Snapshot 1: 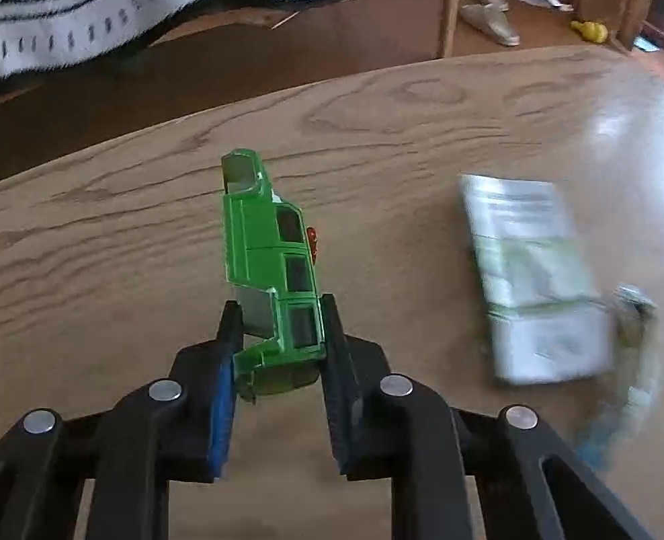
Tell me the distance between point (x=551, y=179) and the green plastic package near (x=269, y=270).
Around 18.8 cm.

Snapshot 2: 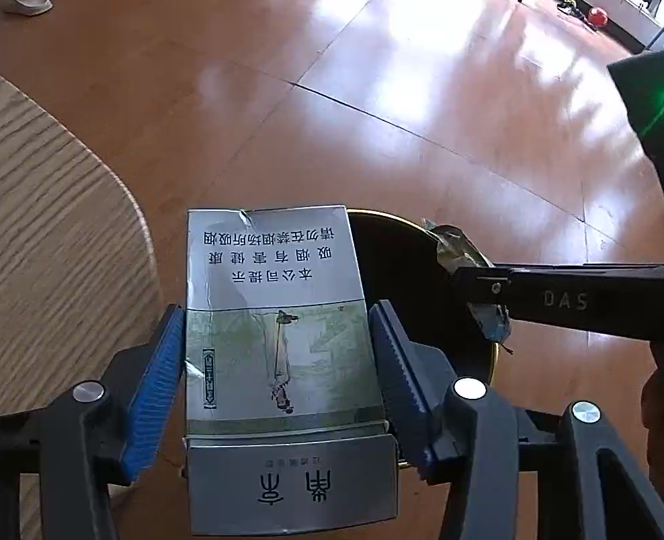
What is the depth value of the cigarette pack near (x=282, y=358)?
Looks like 11.3 cm.

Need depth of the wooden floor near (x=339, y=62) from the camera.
99.6 cm or so.

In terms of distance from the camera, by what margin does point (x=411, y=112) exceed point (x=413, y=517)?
Point (x=411, y=112) is 44.2 cm farther back.

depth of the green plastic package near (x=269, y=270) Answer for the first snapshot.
Looks like 10.9 cm.

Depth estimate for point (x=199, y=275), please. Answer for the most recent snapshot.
I'd say 12.0 cm.

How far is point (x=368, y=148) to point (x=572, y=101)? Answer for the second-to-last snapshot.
Estimated: 18.3 cm.

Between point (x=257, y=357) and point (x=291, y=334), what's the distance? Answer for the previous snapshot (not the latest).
Straight line: 1.0 cm.

